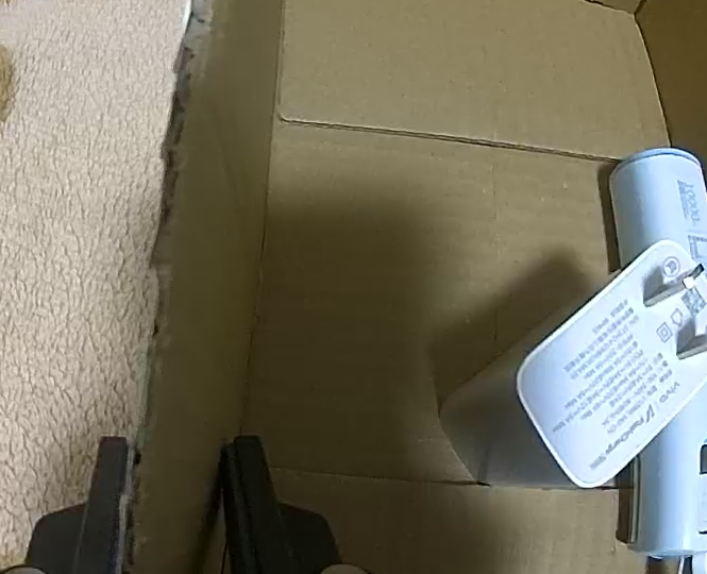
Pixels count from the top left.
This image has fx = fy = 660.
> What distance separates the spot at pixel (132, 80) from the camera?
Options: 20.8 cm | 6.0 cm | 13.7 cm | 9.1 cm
20.8 cm
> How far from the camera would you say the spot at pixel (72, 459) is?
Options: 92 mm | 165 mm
165 mm
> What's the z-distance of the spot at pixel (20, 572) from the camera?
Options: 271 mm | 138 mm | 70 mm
70 mm
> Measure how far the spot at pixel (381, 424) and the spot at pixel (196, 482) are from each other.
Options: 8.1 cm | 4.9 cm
8.1 cm
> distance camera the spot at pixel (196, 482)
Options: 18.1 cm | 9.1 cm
9.1 cm
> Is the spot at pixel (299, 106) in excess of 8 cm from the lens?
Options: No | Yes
Yes
